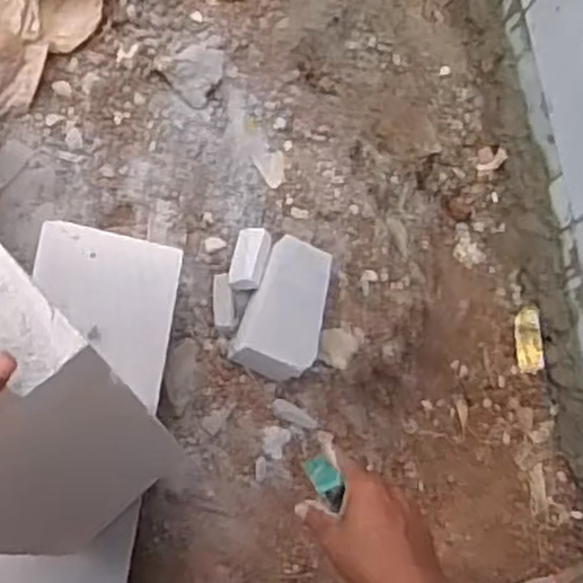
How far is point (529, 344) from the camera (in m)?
1.665
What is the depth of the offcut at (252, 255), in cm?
128.2
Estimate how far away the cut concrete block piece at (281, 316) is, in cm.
124.2
